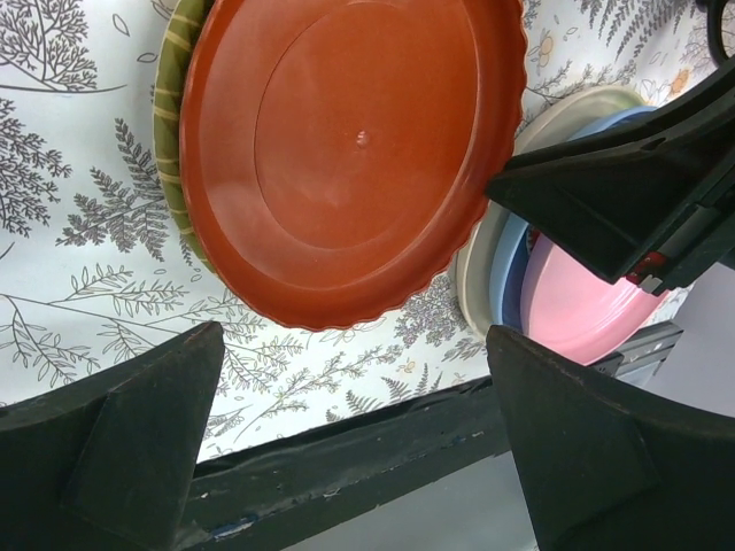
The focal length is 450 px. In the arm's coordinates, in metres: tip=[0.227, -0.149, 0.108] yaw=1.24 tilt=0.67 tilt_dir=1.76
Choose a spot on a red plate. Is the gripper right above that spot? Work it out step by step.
Red plate: pixel (348, 125)
Spot straight below the gripper: (266, 251)
Offset right in the image ≈ 0.047 m
Offset up in the image ≈ 0.047 m
Image right, in the arm's axes = (cos(yaw), sin(yaw)) = (cos(1.24), sin(1.24)) = (0.325, 0.946)
Image up, in the arm's axes = (-sin(yaw), cos(yaw)) = (-0.946, 0.325)
Move = offset right × image right + offset up × image up = 0.047 × (0.325, 0.946) + 0.047 × (-0.946, 0.325) = (-0.029, 0.060) m
Goal = tip + move = (0.227, -0.149) + (-0.029, 0.060) = (0.198, -0.089) m
Distance to move = √((-0.029)² + 0.060²) = 0.067 m
Lined up (within 0.02 m)? 0.067 ≥ 0.02, so no
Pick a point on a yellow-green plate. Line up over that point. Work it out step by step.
Yellow-green plate: pixel (164, 98)
Spot straight below the gripper: (266, 251)
Offset right in the image ≈ -0.029 m
Offset up in the image ≈ 0.067 m
Image right, in the arm's axes = (cos(yaw), sin(yaw)) = (cos(1.24), sin(1.24)) = (0.325, 0.946)
Image up, in the arm's axes = (-sin(yaw), cos(yaw)) = (-0.946, 0.325)
Move = offset right × image right + offset up × image up = -0.029 × (0.325, 0.946) + 0.067 × (-0.946, 0.325) = (-0.073, -0.006) m
Goal = tip + move = (0.227, -0.149) + (-0.073, -0.006) = (0.154, -0.155) m
Distance to move = √((-0.073)² + (-0.006)²) = 0.073 m
Lined up to begin with (within 0.02 m)? 0.073 ≥ 0.02, so no
